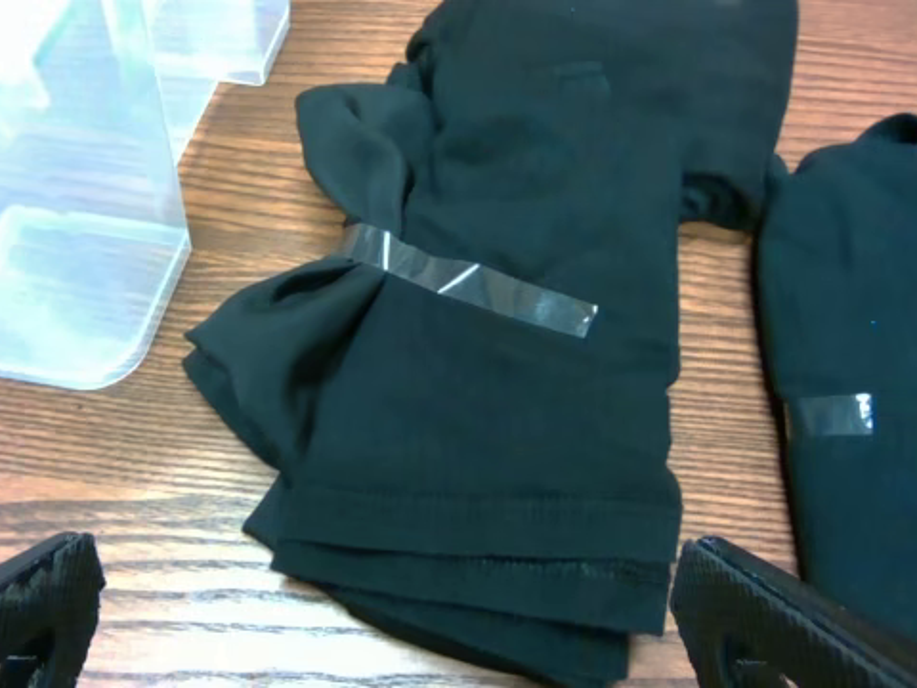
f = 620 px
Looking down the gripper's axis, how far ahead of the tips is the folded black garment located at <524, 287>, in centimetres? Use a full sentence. The remaining forward travel before the fingers are even with the folded black garment located at <524, 287> is 13.5 cm.
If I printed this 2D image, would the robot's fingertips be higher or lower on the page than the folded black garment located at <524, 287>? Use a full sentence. The robot's fingertips are lower in the 2D image.
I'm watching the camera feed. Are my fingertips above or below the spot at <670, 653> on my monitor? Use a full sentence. The fingertips appear above the spot at <670, 653> in the image.
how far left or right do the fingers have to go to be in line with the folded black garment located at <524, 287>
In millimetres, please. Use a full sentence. The left/right displacement of the folded black garment located at <524, 287> relative to the tool tip is 48 mm right.
